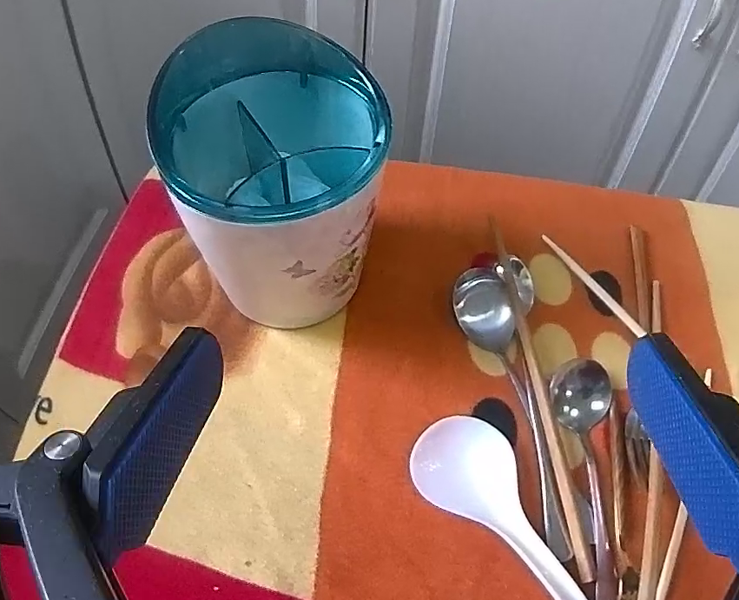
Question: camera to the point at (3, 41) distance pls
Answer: About 51.0 centimetres.

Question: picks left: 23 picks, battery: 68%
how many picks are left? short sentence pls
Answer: There are 23 picks left.

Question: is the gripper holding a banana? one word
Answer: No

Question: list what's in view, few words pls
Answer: utensil holder, spoons, chopsticks, fork, patterned cloth, cabinets, gripper fingers

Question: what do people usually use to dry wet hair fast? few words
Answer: a hair dryer

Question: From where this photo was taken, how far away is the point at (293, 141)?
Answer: About 29.9 centimetres.

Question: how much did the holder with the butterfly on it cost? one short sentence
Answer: I can't tell its price from a photo.

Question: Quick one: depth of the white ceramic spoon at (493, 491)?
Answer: About 26.7 centimetres.

